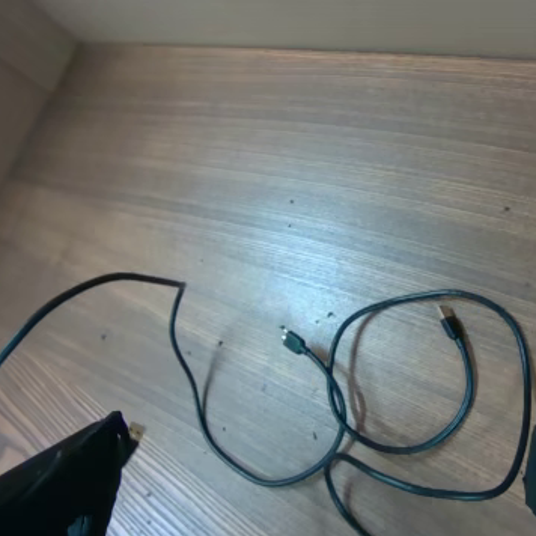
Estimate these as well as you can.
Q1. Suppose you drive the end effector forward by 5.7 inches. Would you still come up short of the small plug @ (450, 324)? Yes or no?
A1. yes

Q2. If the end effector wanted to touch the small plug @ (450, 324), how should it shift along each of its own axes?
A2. 10.3 centimeters to the right, then 14.9 centimeters down, then 29.8 centimeters forward

